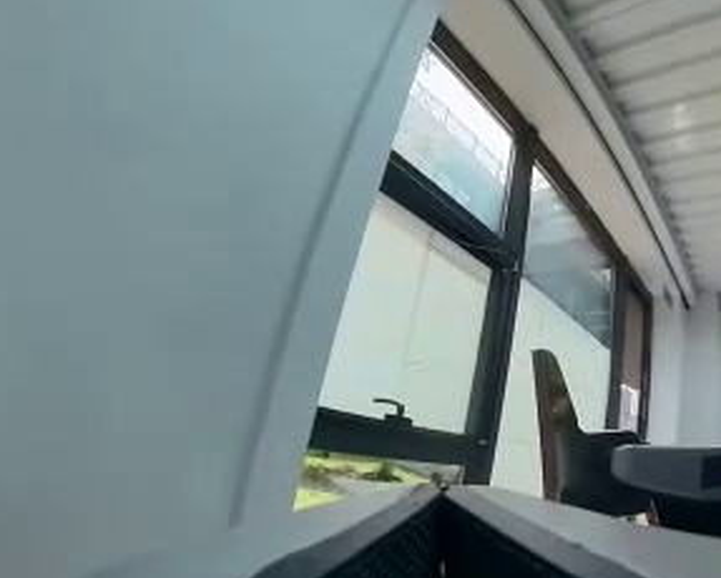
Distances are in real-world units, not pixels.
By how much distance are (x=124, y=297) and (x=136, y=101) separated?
31.4 centimetres

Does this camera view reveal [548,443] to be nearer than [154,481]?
Yes

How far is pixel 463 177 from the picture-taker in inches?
58.29

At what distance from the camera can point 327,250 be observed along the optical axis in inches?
28.36

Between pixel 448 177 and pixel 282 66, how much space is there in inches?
34.20

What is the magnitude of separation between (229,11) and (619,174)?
204.8 centimetres

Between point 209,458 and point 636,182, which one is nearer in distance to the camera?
point 209,458

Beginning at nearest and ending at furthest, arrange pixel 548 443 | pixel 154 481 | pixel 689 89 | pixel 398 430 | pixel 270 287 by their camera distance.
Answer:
pixel 548 443, pixel 154 481, pixel 270 287, pixel 398 430, pixel 689 89

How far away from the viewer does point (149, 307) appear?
0.558 meters

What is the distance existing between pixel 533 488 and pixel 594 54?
7.200 feet

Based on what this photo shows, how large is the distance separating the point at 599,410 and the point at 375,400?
1753mm

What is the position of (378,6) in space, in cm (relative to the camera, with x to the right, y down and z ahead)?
(2.0, -74.0, 87.4)

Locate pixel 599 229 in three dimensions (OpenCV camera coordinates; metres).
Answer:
(1.550, -0.406, 2.167)

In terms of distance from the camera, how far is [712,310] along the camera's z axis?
2476mm

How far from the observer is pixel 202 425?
576mm

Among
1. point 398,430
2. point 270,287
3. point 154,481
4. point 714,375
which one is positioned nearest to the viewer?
point 154,481

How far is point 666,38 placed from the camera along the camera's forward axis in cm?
121.2

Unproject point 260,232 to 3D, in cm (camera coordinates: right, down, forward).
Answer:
(-17.5, -9.8, 66.4)

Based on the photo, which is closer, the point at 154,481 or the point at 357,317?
the point at 154,481

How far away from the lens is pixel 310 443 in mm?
964

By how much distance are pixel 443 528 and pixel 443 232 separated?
4.366 feet

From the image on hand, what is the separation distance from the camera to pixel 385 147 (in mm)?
818

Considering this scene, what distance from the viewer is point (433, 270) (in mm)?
1328
